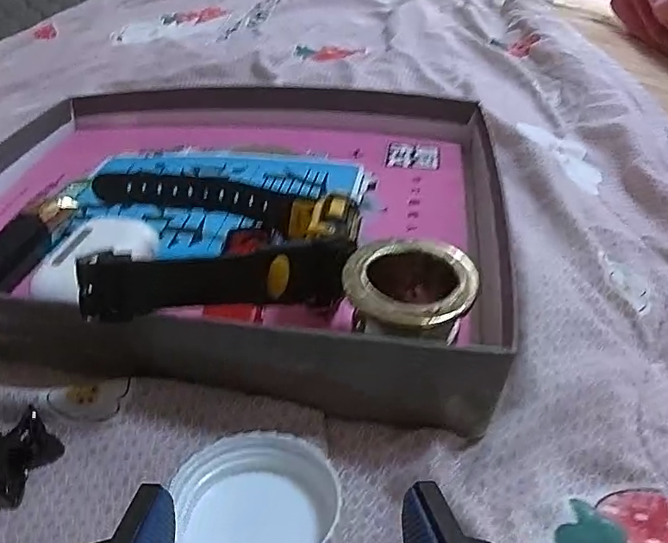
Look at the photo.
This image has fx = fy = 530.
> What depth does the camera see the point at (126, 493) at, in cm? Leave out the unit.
14.9
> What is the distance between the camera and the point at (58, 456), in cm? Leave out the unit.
15.8
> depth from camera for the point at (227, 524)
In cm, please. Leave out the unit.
14.0
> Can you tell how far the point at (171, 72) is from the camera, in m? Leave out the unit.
0.479
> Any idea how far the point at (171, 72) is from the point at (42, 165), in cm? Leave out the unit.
19.7
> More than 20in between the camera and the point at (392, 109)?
No
